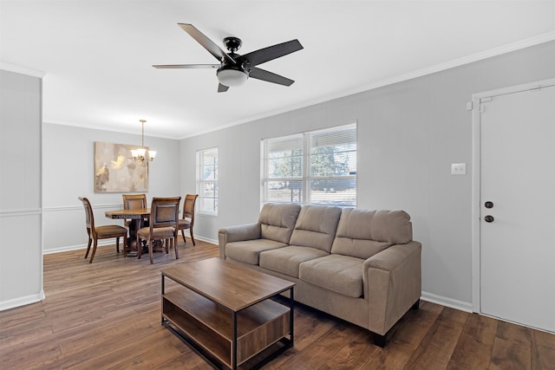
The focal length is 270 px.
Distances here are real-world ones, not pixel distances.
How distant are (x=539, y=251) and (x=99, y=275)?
15.8 ft

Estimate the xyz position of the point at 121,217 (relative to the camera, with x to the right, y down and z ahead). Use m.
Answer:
(-2.52, 0.52, 4.34)

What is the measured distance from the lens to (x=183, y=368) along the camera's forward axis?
1.76 m

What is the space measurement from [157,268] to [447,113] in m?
4.20

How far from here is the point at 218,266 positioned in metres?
2.51

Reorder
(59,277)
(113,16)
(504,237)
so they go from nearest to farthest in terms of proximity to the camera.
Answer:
(113,16) < (504,237) < (59,277)

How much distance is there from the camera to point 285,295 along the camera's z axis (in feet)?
9.01

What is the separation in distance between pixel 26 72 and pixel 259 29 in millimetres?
2532

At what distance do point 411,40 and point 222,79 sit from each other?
5.36 feet

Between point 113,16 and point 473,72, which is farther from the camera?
point 473,72

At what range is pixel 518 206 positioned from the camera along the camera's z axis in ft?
7.67

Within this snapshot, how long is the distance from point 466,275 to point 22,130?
15.3ft

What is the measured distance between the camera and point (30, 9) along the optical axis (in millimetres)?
1891

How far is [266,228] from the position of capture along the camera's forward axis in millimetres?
3717

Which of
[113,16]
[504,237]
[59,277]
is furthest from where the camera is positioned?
[59,277]

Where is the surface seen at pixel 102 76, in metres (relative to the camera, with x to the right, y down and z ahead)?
(-1.97, -1.22, 3.02)

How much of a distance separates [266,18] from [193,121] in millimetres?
3480

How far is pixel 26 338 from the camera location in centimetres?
212

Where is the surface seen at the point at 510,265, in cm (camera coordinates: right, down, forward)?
(206, 71, 237)

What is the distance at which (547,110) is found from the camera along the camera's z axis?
221cm

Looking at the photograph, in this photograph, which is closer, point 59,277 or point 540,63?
point 540,63

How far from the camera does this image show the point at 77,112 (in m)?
4.41

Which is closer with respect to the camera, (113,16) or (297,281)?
(113,16)
